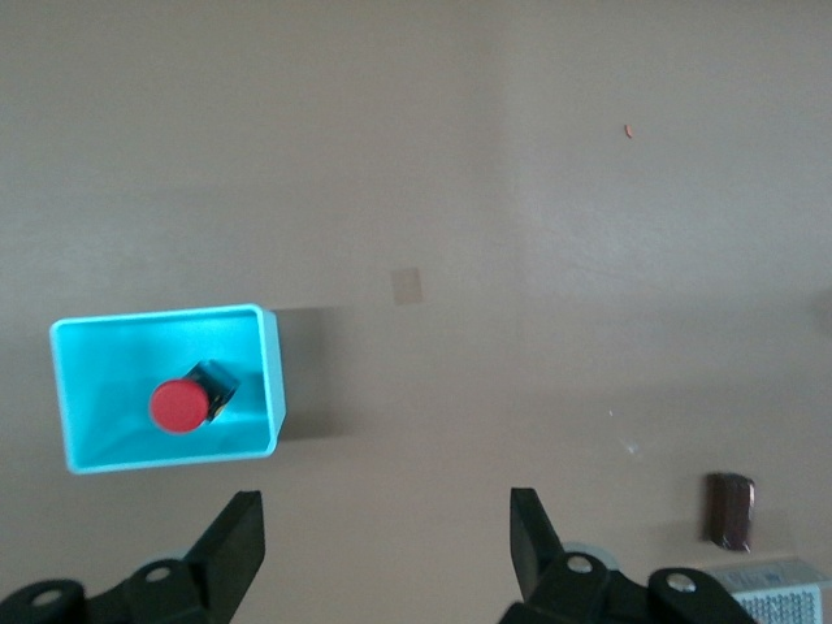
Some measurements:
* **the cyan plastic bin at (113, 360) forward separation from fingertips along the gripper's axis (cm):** 24.4
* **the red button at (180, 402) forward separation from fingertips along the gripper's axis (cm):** 17.8
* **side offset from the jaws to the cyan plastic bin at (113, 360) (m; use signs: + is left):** 0.240
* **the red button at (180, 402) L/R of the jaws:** left
